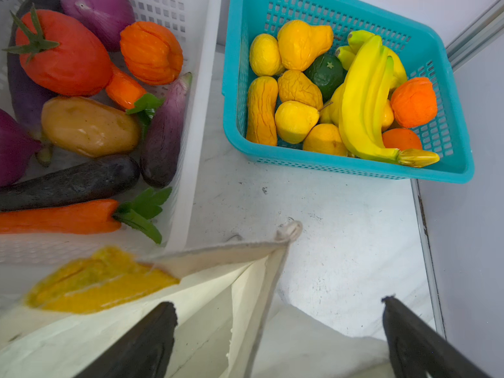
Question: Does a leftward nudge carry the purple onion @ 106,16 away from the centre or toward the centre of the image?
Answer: away from the centre

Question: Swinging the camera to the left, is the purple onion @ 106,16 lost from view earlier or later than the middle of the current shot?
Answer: later

